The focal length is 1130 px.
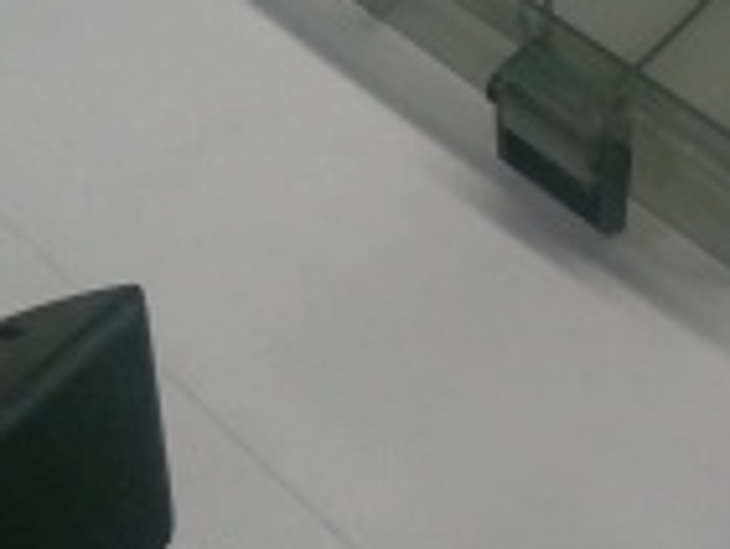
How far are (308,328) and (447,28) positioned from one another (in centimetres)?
5.8

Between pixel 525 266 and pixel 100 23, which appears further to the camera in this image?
pixel 100 23

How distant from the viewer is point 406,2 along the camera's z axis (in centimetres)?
20.8

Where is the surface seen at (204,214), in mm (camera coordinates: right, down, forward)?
(-28, -11, 220)

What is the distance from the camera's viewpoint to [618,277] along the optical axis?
196mm

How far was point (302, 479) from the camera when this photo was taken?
0.192 m

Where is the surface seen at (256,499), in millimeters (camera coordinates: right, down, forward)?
(-17, 37, 192)

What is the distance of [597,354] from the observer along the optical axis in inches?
7.47

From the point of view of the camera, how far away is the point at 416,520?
0.184 m

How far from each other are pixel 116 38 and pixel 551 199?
98mm

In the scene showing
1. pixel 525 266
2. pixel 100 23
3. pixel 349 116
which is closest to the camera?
pixel 525 266

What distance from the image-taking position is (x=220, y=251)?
215 millimetres

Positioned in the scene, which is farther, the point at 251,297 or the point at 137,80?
the point at 137,80

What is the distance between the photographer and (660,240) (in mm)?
197

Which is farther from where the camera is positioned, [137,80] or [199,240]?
[137,80]

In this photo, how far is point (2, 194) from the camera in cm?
23.1

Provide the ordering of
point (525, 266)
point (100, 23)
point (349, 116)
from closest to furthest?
point (525, 266) → point (349, 116) → point (100, 23)

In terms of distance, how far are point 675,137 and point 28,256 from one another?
0.123 m

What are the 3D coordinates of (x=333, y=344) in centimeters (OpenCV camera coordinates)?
(-0.4, 1.2, 20.2)

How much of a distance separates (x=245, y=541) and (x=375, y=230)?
0.059 meters

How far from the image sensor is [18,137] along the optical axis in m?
0.236

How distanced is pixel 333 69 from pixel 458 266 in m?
0.052
